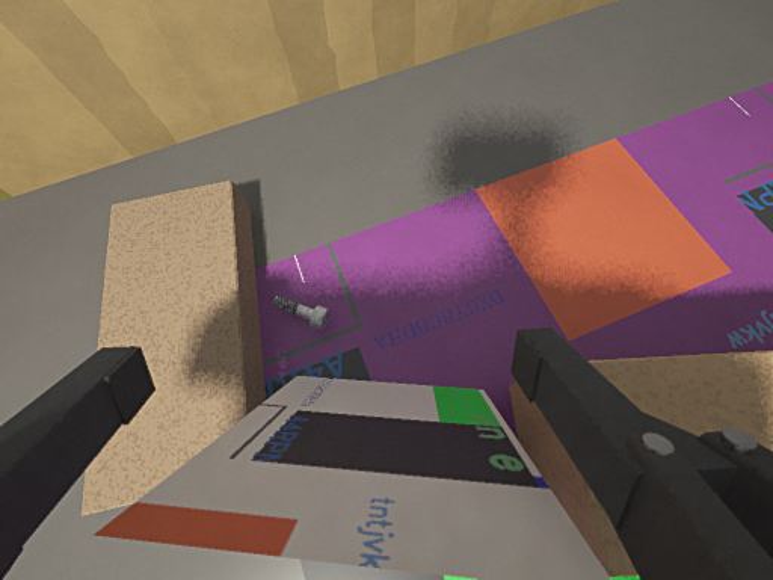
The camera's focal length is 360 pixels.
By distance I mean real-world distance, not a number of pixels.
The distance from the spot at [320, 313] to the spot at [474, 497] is 0.110 metres.
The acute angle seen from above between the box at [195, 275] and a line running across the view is 78 degrees.
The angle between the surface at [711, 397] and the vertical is 90 degrees.
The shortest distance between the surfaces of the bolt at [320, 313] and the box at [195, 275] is 0.010 metres.
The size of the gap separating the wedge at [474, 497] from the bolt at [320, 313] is 0.022 metres.
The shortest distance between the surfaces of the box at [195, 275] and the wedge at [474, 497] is 0.004 metres.
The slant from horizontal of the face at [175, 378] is 0 degrees.
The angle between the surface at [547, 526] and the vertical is 23 degrees.
